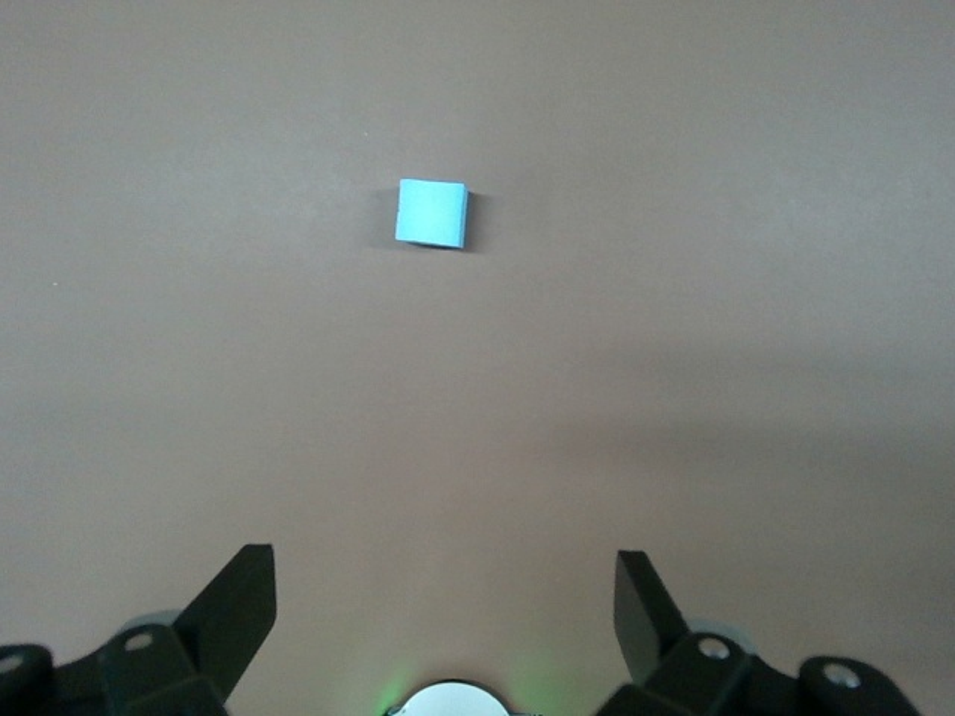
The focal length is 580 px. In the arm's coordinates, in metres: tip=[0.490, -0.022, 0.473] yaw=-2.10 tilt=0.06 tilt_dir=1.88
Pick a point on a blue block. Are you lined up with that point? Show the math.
Blue block: at (433, 208)
Where the gripper would land: (490, 363)
Offset right in the picture ≈ -0.049 m
Offset up in the picture ≈ 0.159 m
Picture right, in the arm's axes = (cos(yaw), sin(yaw)) = (cos(-2.10), sin(-2.10)) = (-0.505, -0.863)
Picture up, in the arm's axes = (-sin(yaw), cos(yaw)) = (0.863, -0.505)
Move = offset right * picture right + offset up * picture up = -0.049 * (-0.505, -0.863) + 0.159 * (0.863, -0.505) = (0.162, -0.038) m
Goal = tip + move = (0.490, -0.022) + (0.162, -0.038) = (0.652, -0.060) m
Distance to move = sqrt(0.162^2 + (-0.038)^2) = 0.166 m
Lined up (within 0.02 m)? 0.166 >= 0.02, so no
